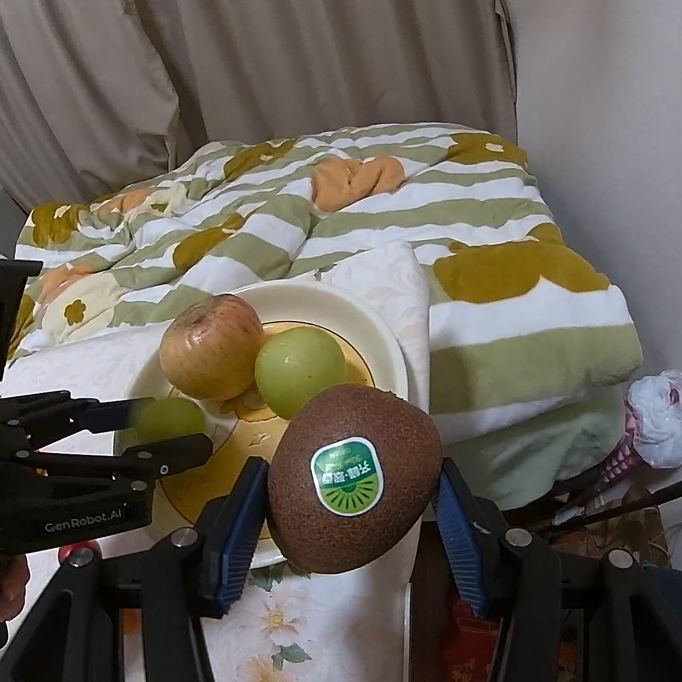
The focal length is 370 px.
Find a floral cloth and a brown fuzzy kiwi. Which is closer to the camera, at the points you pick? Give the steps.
Floral cloth: pixel (282, 635), depth ≈ 16.1 cm
Brown fuzzy kiwi: pixel (353, 468), depth ≈ 9.3 cm
Comparison: 9.3 < 16.1
Closer to the camera: brown fuzzy kiwi
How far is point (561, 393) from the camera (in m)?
0.361
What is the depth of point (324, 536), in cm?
9.2
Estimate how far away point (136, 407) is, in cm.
20.3
